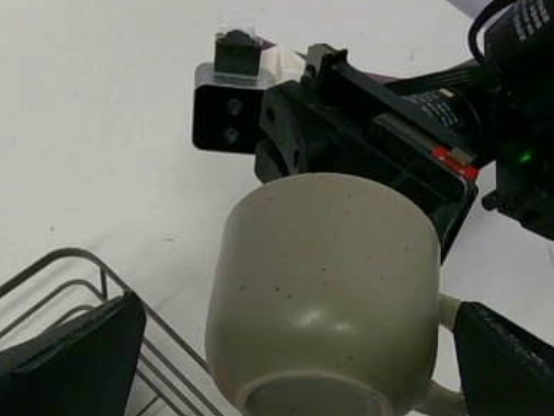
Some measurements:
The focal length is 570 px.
Give me the depth of the surface at 354,329. Report lengths in millimetres. No need to be exact. Tell me briefly. 128 millimeters, roughly.
How far apart are the surface at 414,235 and the surface at 305,292 in real space, point to point, in millimetres? No need to be exact. Tell me briefly. Straight line: 36 millimeters.
Checking: how far is the surface at 414,235 from my camera right now, in millimetres? No need to be exact. Answer in a sentence. It's roughly 149 millimeters from the lens.
